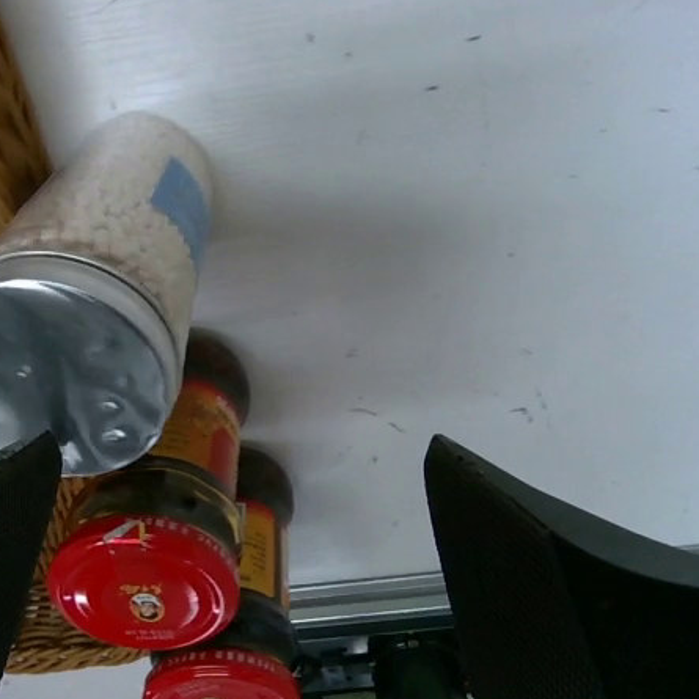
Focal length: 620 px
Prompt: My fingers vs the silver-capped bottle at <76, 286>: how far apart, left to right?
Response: Should be 35 millimeters to the left.

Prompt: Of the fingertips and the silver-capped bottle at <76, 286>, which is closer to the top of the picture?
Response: The silver-capped bottle at <76, 286> is nearer the top of the picture than the fingertips.

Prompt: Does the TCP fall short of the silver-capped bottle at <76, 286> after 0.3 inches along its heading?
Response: Yes

